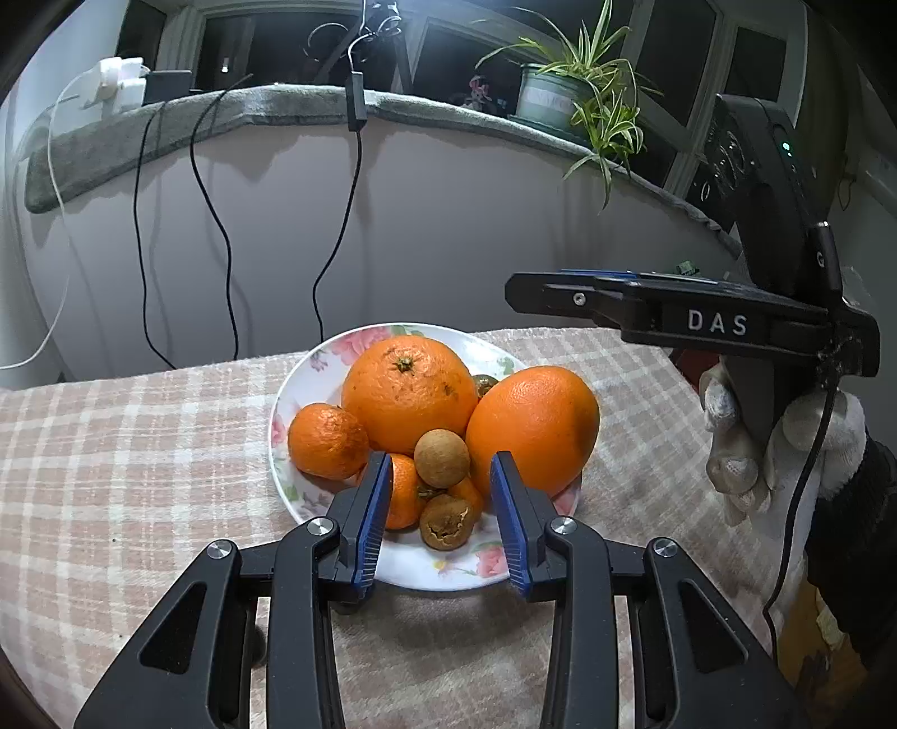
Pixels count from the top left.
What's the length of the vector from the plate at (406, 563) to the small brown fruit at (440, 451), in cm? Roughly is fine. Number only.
5
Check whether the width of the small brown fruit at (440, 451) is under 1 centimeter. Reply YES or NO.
NO
